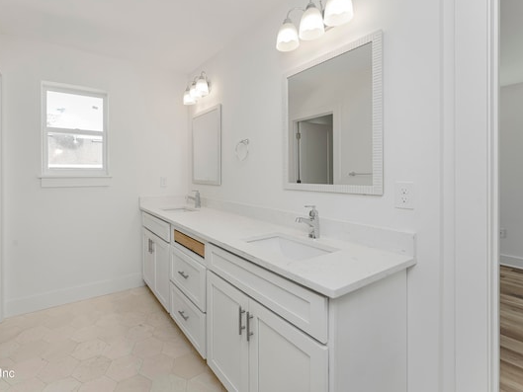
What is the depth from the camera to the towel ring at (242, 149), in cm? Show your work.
Edge pixels: (243, 139), (241, 160)
True span parallel to the image plane: about 18.0 cm
Apparent span = sqrt((243 - 241)^2 + (160 - 139)^2) = 21 px
Focal length: about 270 px
Distance from the camera = focal length * true span / apparent span = 270 * 18.0 / 21 = 231.4 cm
